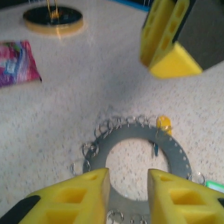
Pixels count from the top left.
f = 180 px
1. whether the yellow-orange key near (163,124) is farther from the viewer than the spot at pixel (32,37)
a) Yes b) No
b)
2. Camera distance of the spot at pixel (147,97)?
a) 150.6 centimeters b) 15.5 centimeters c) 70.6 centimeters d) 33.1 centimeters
d)
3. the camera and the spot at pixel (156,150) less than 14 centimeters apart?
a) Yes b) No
b)
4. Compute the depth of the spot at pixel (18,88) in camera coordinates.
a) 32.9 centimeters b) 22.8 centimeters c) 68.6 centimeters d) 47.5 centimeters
a)
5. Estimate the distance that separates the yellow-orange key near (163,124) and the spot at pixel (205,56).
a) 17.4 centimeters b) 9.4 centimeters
a)
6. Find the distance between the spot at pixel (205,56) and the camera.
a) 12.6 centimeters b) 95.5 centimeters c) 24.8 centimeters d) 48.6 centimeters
a)
